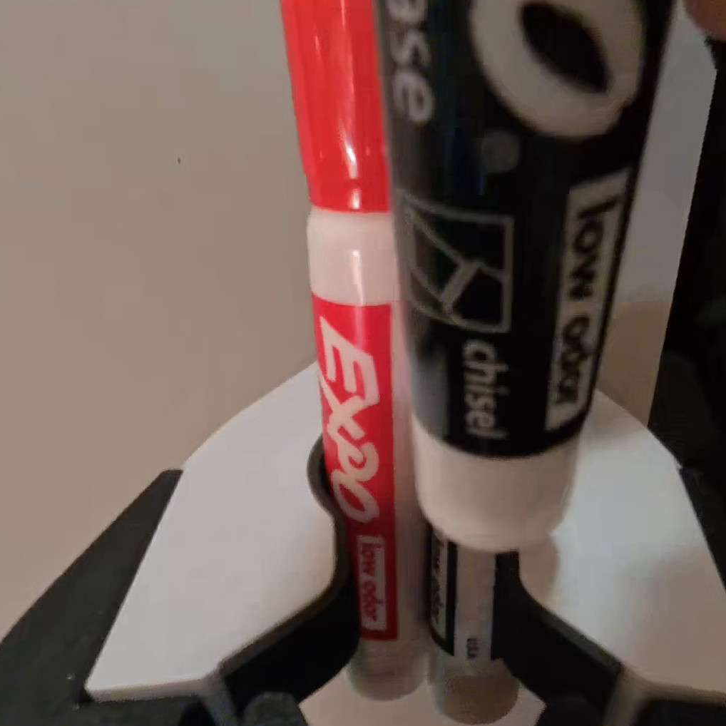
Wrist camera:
[request] Give me the depth of the point at (137, 135).
1. 7.3 inches
2. 11.5 inches
3. 4.7 inches
4. 3.0 inches
[reply] 1. 7.3 inches
[request] Is the point at (474, 169) or the point at (325, 336) the nearer one?
1. the point at (474, 169)
2. the point at (325, 336)
[reply] 1. the point at (474, 169)
[request] is the point at (722, 165) nearer to camera compared to the point at (295, 331)
1. No
2. Yes
[reply] 1. No
[request] Distance between the point at (325, 336) and the point at (137, 135) please
1. 3.4 inches
2. 8.4 inches
3. 5.3 inches
[reply] 3. 5.3 inches
